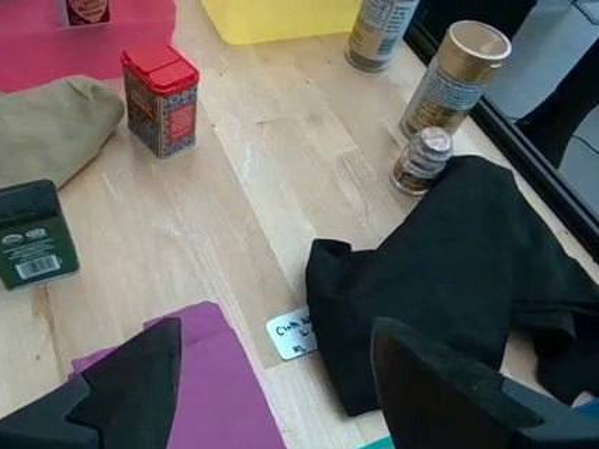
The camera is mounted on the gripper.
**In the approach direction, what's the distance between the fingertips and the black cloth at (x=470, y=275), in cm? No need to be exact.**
About 24 centimeters along the axis.

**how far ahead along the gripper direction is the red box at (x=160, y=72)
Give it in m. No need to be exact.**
Roughly 0.32 meters.

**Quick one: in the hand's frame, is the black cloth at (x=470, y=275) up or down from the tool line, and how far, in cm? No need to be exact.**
Move 9 centimeters down.

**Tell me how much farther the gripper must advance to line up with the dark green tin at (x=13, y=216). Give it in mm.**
Close to 189 millimeters.

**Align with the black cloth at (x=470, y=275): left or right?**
right

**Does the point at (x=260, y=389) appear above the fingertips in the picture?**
No.

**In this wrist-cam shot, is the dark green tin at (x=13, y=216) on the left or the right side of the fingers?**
The answer is left.

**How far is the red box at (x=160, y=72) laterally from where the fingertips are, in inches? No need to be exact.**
That's 3 inches to the left.

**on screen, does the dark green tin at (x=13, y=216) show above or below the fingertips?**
The dark green tin at (x=13, y=216) appears above the fingertips in the picture.

